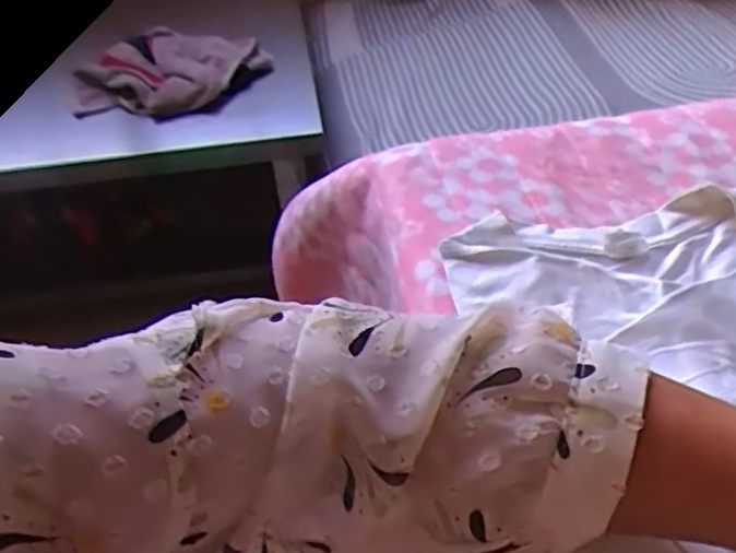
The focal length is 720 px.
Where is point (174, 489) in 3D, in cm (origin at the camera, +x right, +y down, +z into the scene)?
(-6.5, 7.2, 24.4)

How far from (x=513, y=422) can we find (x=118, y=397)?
14.0 cm

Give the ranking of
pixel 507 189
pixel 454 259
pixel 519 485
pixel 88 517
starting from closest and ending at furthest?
1. pixel 88 517
2. pixel 519 485
3. pixel 454 259
4. pixel 507 189

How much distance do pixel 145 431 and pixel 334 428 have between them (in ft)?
0.23

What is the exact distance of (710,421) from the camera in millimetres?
256

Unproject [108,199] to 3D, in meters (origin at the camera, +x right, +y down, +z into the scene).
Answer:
(-0.461, -0.137, 1.285)

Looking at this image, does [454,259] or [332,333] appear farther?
[454,259]

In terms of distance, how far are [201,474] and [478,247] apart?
245mm

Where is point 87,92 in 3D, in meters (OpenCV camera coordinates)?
(-0.440, -0.289, 1.137)

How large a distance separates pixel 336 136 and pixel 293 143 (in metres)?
0.08

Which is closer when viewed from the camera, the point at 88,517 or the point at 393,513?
the point at 88,517

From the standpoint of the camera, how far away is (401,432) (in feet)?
0.89

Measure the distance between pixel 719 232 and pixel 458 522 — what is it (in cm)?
29.1

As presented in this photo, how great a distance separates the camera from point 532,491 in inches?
10.26

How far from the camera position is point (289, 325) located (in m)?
0.30

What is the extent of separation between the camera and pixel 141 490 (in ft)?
0.78

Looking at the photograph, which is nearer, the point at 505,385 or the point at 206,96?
the point at 505,385

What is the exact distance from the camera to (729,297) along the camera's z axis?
0.40 m

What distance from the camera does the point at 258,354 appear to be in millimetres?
281

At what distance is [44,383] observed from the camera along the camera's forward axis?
9.42 inches

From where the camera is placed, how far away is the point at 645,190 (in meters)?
0.50

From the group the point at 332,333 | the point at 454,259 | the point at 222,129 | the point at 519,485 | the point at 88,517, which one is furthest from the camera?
the point at 222,129

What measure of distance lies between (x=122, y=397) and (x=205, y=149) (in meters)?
0.86
